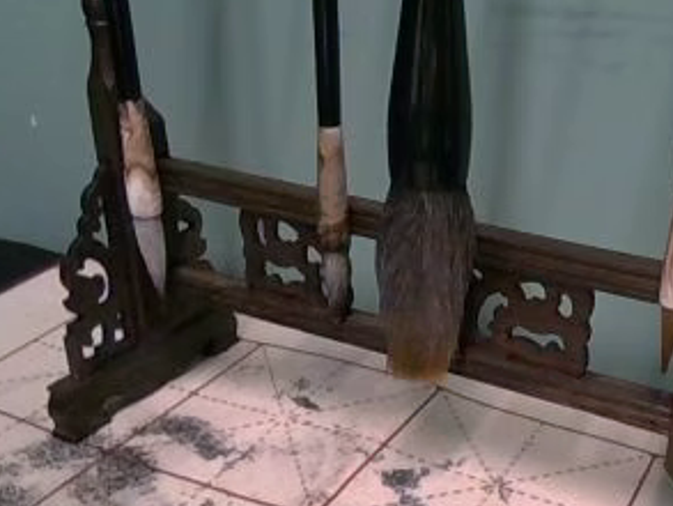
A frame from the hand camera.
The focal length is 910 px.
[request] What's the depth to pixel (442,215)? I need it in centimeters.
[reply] 27.4 centimeters.
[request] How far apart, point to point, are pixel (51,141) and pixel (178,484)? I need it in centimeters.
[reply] 26.3 centimeters.
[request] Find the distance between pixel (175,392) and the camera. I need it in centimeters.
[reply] 41.1 centimeters.
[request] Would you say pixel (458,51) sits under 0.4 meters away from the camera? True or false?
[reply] True.
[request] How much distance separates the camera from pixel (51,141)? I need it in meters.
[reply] 0.543 meters.
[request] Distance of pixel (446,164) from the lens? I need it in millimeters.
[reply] 270 millimeters.
